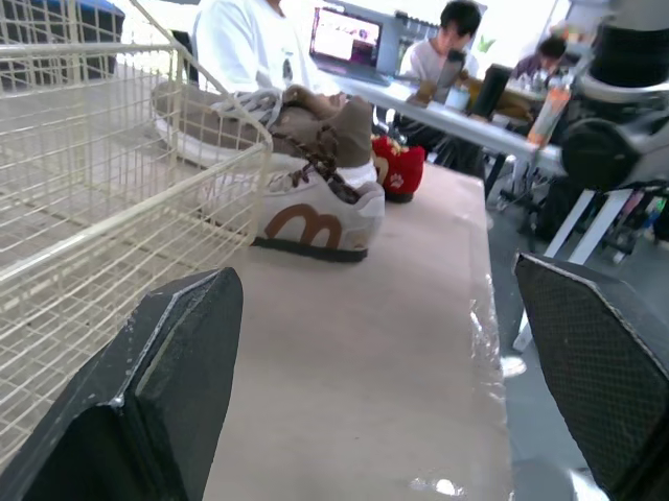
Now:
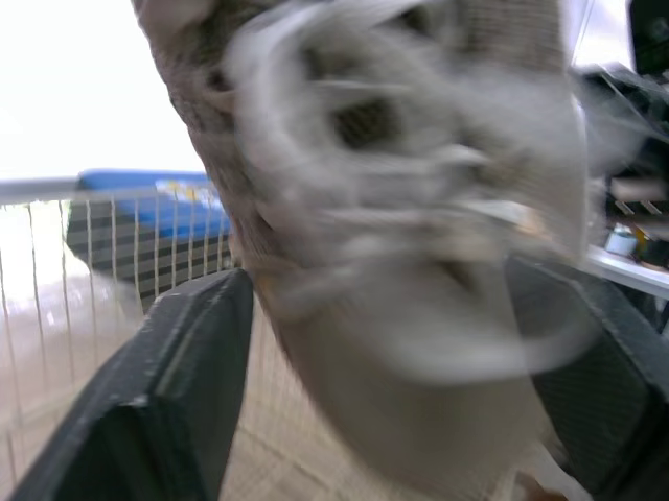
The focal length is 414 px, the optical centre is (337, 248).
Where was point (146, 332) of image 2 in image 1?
on the gripper
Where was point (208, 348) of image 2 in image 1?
on the gripper
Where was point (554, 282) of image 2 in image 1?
on the gripper
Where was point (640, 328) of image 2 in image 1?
on the gripper
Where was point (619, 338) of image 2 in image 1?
on the gripper
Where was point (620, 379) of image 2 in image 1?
on the gripper
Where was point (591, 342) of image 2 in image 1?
on the gripper
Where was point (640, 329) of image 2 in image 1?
on the gripper
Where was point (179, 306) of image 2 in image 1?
on the gripper
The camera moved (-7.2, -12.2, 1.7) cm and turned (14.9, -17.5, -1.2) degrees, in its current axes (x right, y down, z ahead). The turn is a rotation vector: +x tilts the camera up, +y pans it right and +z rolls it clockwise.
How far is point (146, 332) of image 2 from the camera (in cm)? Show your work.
Match in image 1: it moves with the camera, so can't triangulate
Depth by eye ≈ 6.6 cm
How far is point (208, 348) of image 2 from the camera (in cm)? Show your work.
Match in image 1: it moves with the camera, so can't triangulate
Depth by eye ≈ 6.9 cm
